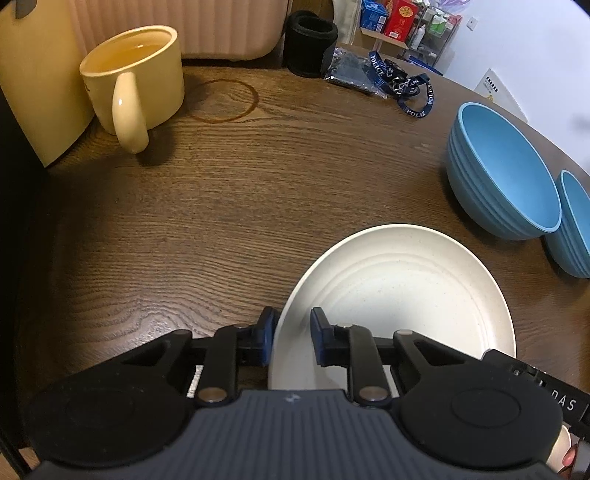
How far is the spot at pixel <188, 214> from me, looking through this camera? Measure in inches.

approximately 7.6 inches

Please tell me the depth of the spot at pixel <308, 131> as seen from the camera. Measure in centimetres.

approximately 24.4 centimetres

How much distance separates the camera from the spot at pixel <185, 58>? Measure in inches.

approximately 10.0 inches

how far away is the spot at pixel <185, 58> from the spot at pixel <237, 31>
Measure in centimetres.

approximately 7.6 centimetres

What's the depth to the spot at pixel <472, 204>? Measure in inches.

approximately 7.8 inches

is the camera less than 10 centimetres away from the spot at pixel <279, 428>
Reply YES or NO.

YES

